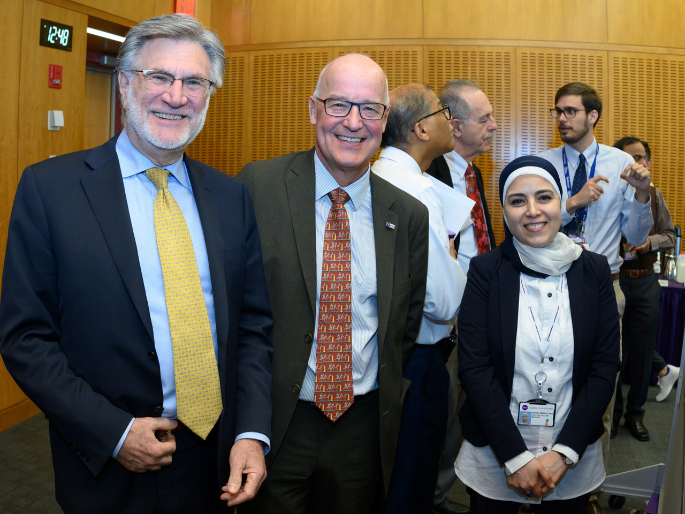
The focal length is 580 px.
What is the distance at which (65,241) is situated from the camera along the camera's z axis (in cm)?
139

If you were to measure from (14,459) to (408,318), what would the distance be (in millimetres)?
2962

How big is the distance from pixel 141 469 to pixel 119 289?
433 mm

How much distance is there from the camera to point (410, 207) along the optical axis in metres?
2.08

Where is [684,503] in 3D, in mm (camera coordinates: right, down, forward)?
(779, 562, 1325)

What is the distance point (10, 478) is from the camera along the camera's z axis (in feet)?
11.1

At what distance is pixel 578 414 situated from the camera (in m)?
1.93

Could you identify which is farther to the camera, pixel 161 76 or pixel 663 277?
pixel 663 277

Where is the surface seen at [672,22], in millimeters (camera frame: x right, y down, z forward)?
(3642, -2590, 6420)

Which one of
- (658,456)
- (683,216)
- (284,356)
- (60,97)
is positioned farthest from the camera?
(683,216)

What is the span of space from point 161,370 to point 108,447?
0.22 meters

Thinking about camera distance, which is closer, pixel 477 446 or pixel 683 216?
pixel 477 446

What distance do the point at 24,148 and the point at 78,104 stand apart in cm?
70

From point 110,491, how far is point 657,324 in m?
4.20

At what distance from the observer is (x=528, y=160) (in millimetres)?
2110

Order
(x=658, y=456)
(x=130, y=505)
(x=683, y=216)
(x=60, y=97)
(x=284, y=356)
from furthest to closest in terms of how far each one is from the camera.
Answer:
(x=683, y=216) > (x=60, y=97) > (x=658, y=456) > (x=284, y=356) > (x=130, y=505)

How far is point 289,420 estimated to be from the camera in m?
1.79

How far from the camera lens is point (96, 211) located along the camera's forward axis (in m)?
1.43

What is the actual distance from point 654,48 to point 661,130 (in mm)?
903

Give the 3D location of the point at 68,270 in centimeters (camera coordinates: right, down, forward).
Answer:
(-66, 3, 139)

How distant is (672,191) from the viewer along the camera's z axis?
21.4ft

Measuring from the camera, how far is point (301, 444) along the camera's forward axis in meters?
1.83

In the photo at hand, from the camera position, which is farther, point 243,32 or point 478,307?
point 243,32
